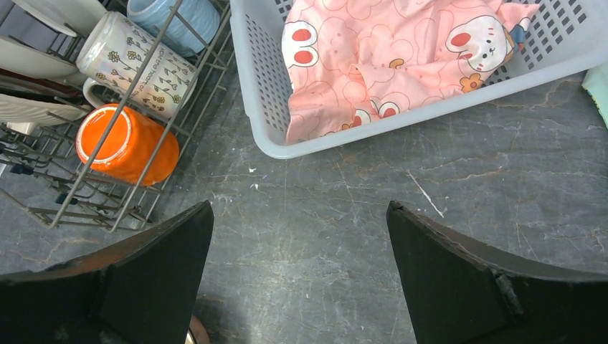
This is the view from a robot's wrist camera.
To reach the orange mug located at (x=130, y=145), which vertical direction in the picture must the patterned mug located at (x=117, y=46) travel?
A. up B. down
Answer: B
Tell me: which way should the gripper move sideways to avoid the patterned mug located at (x=117, y=46), left or right?
A. left B. right
Answer: B
Pick left or right: where is the orange mug located at (x=130, y=145) relative to the gripper in the picture?
A. right B. left
Answer: B
